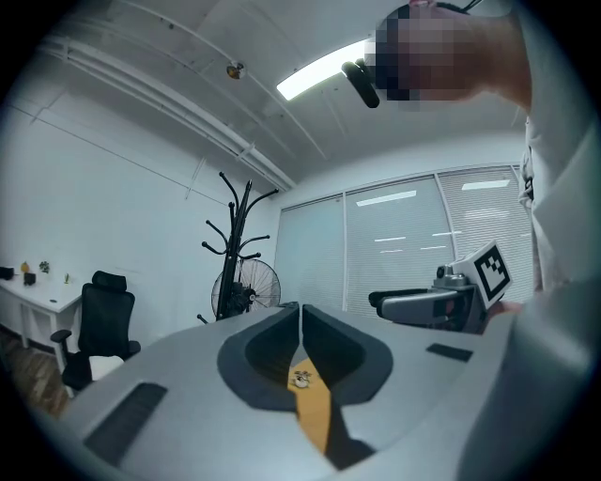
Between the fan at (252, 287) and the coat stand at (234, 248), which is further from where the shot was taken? The fan
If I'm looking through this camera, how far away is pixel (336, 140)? 204.5 centimetres
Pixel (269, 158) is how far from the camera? 215.1 centimetres
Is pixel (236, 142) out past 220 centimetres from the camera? No
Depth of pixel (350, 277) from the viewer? 137.0 centimetres
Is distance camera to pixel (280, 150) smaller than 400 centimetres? Yes
